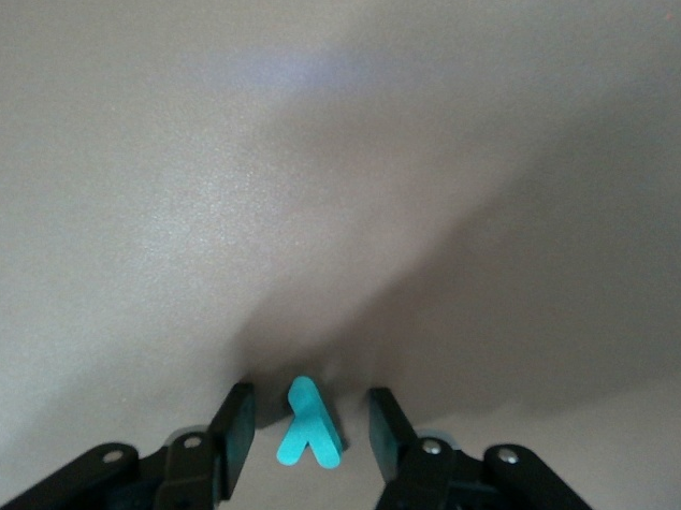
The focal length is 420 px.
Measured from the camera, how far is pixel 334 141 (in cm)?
13.2

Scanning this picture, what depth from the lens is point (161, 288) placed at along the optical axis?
0.488ft

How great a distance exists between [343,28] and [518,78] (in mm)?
55

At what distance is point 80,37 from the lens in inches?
5.17

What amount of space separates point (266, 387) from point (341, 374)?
0.093 ft

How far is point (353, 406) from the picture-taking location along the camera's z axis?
0.502 feet

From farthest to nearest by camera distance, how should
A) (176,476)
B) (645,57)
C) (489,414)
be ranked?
(489,414) > (645,57) > (176,476)

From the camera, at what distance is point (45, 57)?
0.134m

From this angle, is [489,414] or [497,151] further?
[489,414]

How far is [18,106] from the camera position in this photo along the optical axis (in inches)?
5.44

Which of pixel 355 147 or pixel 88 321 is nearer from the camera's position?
pixel 355 147

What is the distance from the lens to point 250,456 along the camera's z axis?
0.531 ft

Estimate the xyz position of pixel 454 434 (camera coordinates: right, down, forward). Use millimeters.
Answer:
(42, 66, 153)

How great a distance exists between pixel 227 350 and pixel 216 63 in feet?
0.320

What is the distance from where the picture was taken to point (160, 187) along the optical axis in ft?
0.460

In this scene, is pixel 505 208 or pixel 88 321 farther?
pixel 88 321

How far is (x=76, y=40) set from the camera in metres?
0.132

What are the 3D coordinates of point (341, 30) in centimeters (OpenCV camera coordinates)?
(0.0, -6.8, 12.5)

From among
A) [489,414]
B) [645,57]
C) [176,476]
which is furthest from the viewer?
[489,414]

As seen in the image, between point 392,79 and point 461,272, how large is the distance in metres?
0.065

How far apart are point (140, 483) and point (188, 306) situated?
2.38 inches

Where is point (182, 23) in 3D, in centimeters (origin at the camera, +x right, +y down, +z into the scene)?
(-4.9, -7.2, 12.8)

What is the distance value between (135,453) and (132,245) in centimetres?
6.9
